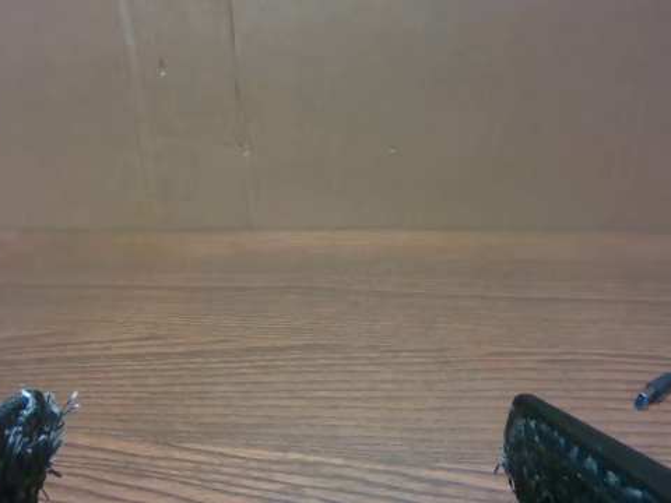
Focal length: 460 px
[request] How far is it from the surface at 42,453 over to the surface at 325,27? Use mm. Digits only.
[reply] 542
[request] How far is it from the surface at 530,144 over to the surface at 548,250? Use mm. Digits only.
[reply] 130
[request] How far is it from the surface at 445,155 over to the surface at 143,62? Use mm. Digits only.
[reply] 404
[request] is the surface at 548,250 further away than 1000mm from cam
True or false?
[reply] False.
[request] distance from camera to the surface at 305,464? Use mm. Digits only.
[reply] 295
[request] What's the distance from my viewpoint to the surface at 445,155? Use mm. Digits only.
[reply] 587
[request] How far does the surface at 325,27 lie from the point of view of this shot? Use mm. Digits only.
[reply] 531
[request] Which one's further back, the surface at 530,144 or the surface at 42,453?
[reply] surface at 530,144
